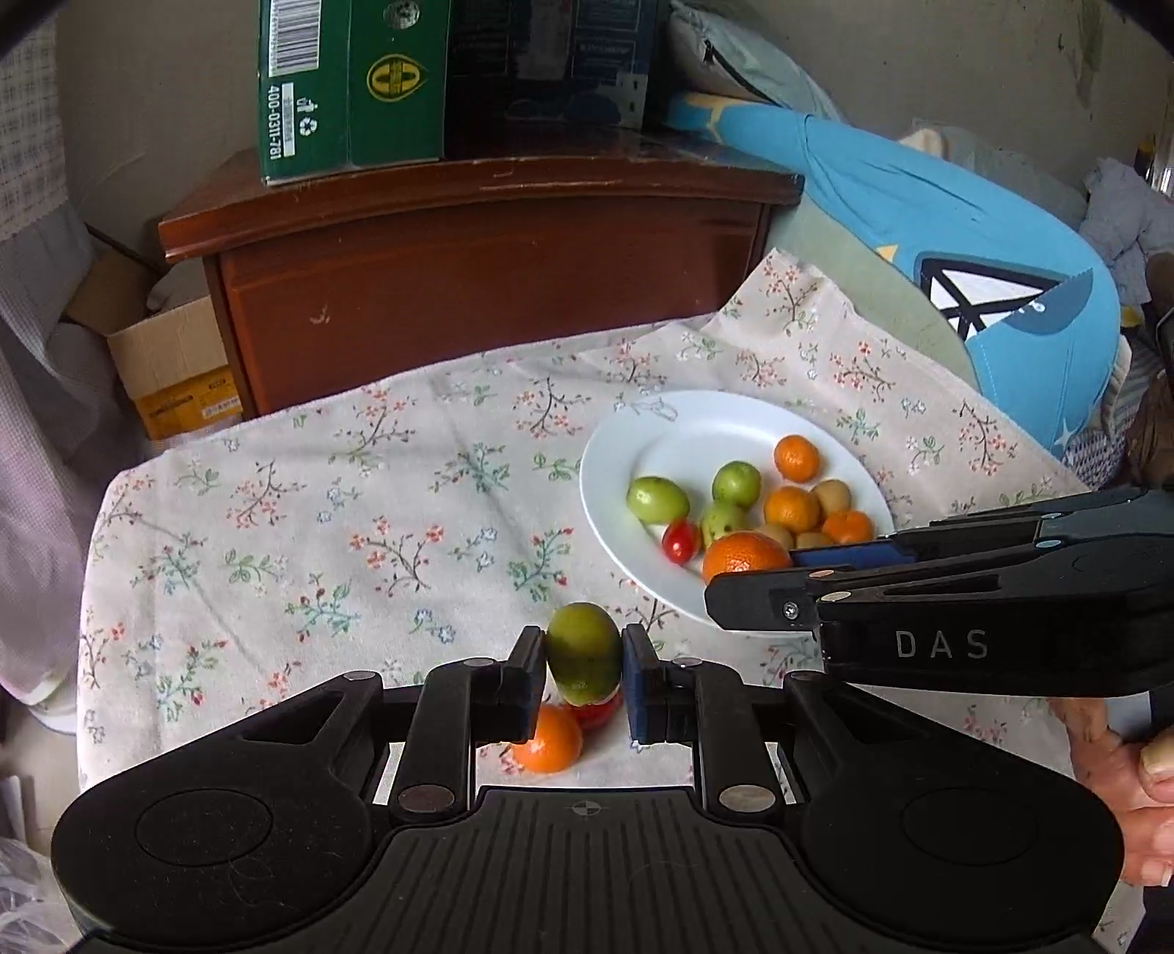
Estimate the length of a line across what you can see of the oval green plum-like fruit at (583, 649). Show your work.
True size ~ 2.9 cm
Opposite edges: (576, 602), (593, 704)
Size in pixels = sqrt((593 - 576)**2 + (704 - 602)**2) = 103 px
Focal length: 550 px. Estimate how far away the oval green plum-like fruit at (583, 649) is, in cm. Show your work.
Depth = focal length * true size / size in pixels = 550 * 2.9 / 103 = 15.5 cm
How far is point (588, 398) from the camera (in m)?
0.387
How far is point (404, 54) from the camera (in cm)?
22.1
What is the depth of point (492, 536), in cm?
30.2
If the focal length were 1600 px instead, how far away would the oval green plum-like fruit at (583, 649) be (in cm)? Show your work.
Depth = focal length * true size / size in pixels = 1600 * 2.9 / 103 = 45.0 cm
